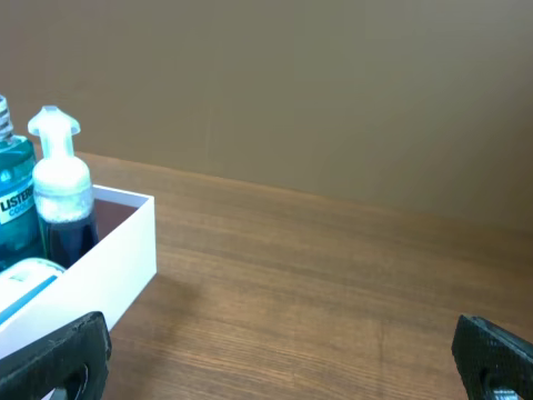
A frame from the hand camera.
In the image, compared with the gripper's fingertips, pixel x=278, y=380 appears lower.
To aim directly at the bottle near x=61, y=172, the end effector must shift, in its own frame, down.
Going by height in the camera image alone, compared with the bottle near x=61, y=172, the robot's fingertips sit lower.
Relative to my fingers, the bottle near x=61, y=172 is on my left.
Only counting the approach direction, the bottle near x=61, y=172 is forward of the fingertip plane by 0.205m.
